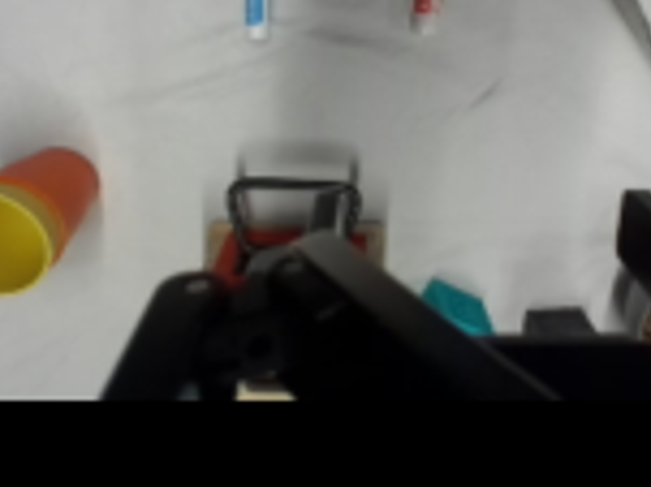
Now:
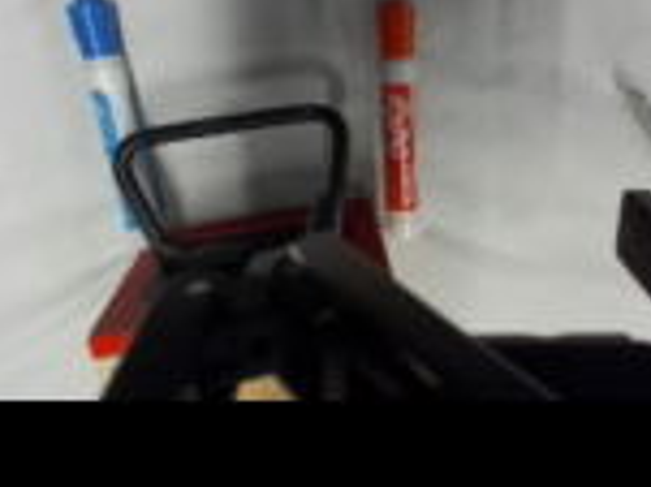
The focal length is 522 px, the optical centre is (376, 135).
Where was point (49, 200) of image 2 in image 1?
out of view
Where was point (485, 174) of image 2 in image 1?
[489, 3]
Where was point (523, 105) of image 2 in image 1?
out of view
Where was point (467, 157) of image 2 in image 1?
out of view
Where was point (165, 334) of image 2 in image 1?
on the gripper
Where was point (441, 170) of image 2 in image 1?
out of view
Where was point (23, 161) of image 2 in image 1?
out of view
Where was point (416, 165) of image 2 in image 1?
out of view
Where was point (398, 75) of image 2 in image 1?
out of view
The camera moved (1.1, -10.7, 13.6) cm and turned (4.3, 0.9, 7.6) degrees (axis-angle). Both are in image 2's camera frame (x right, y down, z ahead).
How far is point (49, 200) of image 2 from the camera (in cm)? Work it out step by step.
Same point in image 1: out of view, so can't triangulate
Depth ≈ 26.3 cm
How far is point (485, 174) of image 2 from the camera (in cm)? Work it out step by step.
Same point in image 1: (489, 3)
Lens distortion: small
With the camera's turn undone = (489, 3) rotated by (-4.3, -0.9, -7.6) degrees = (463, 31)
Shift in y = 31 − 174 = -143 px
Pixels from centre = 31 − 135 = -104 px
Depth = (focal length × move down − pixels from centre × move ahead) / shift = (522 × (-10.7) − (-104) × 13.6) / (-143) = (-5585.4 − (-1414.4)) / (-143) = -4171 / (-143) = 29.2 cm
